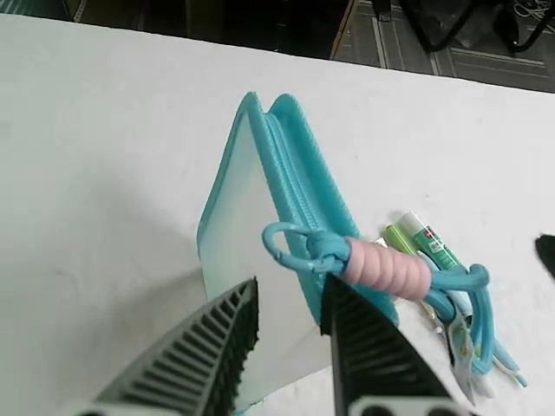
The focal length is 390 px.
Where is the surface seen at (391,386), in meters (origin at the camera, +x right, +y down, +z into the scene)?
(0.024, 0.038, 0.084)

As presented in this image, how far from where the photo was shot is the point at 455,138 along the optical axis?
0.424 metres

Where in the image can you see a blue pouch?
(299, 182)

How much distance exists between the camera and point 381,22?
157.1 centimetres

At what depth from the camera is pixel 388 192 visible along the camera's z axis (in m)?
0.380

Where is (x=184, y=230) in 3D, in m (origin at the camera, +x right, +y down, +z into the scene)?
(-0.078, 0.018, 0.330)

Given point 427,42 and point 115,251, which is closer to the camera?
point 115,251

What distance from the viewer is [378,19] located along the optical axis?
5.170 ft

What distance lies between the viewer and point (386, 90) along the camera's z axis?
43.7 cm

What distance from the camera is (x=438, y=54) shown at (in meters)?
1.544

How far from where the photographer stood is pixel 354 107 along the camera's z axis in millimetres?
419

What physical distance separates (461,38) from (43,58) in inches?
65.33

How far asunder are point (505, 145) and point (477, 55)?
1388 millimetres

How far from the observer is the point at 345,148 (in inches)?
15.51

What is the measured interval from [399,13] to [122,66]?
1530 millimetres

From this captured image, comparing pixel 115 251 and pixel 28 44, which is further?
pixel 28 44

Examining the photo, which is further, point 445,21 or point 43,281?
point 445,21

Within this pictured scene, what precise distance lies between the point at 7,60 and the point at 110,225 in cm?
20.8
